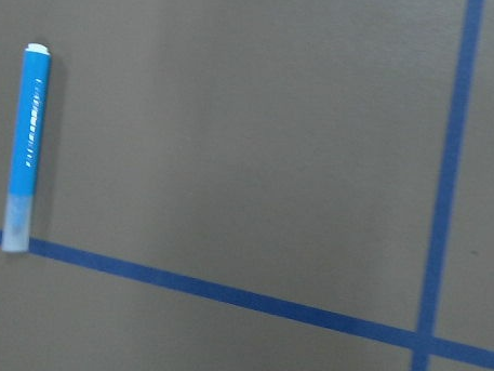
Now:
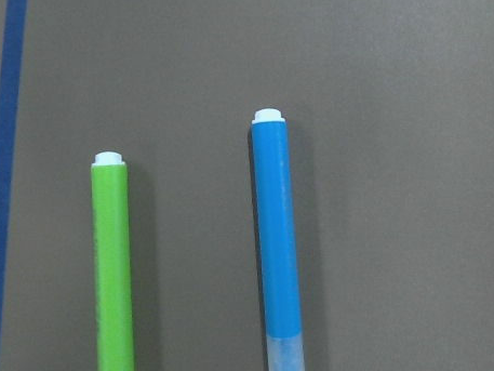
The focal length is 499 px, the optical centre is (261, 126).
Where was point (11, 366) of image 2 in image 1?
out of view
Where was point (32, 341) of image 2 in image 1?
out of view
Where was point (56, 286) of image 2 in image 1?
out of view
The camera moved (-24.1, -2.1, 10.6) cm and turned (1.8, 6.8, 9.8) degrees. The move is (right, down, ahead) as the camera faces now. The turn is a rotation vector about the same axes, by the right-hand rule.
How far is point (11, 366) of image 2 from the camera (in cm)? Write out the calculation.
Same point in image 1: out of view, so can't triangulate
Depth ≈ 21.9 cm
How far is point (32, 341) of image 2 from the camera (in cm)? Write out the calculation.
Same point in image 1: out of view, so can't triangulate
Depth ≈ 22.0 cm
